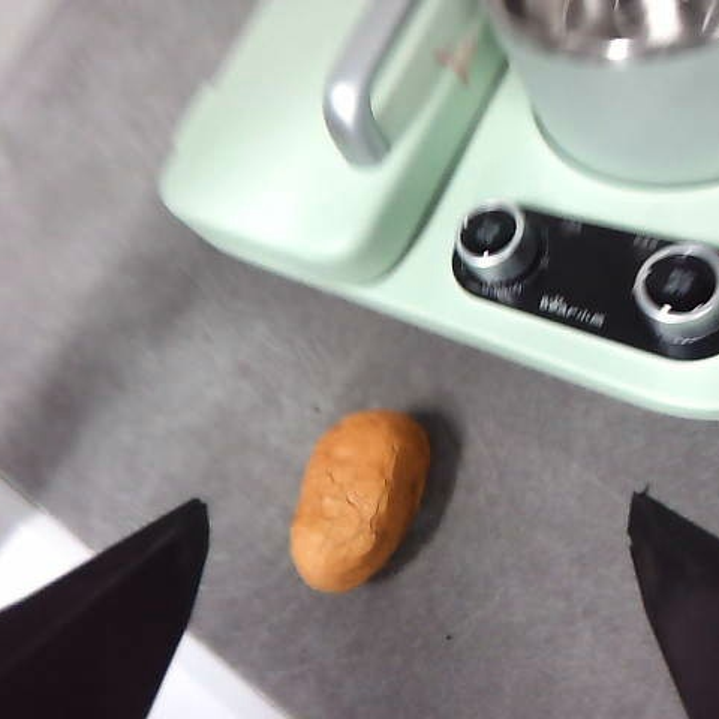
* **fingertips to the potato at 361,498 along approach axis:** 7 in
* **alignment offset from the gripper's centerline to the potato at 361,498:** 1 in to the left; 4 in down
